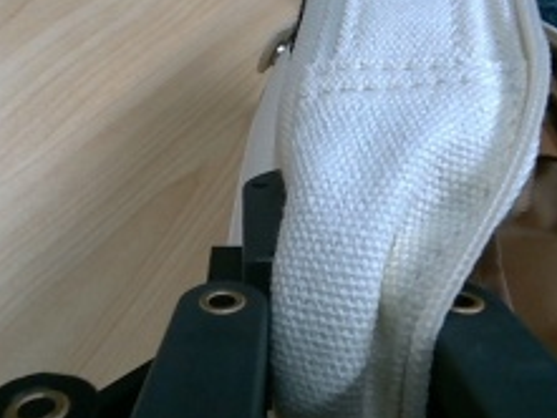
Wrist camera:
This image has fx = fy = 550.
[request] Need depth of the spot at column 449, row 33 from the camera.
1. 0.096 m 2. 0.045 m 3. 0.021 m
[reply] 1
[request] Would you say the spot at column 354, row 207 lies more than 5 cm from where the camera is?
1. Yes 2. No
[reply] 1
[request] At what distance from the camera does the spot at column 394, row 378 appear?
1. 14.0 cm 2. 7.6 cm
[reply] 2
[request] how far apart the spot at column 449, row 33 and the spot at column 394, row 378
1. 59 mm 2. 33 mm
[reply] 1
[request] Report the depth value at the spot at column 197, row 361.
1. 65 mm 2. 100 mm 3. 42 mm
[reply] 1
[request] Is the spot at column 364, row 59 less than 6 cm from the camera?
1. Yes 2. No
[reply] 2
